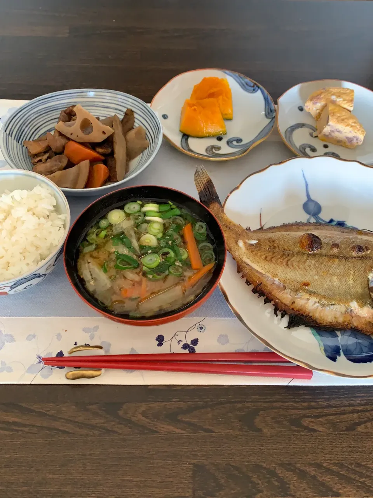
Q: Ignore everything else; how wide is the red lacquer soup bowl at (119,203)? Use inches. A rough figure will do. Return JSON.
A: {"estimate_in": 5}
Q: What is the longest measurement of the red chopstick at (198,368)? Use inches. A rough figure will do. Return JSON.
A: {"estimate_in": 8}
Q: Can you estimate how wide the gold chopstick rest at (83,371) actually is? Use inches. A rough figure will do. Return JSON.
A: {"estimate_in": 1}
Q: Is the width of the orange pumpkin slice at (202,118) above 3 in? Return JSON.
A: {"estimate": false}
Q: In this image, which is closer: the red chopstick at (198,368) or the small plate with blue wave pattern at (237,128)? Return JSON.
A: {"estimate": "red chopstick"}
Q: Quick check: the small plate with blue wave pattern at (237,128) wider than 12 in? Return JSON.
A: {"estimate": false}
